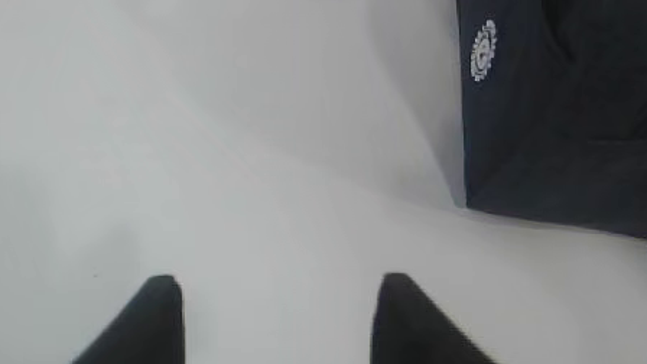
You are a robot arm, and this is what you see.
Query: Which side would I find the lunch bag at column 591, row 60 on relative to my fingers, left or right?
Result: right
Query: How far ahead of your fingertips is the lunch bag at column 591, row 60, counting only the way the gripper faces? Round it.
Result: 16 centimeters
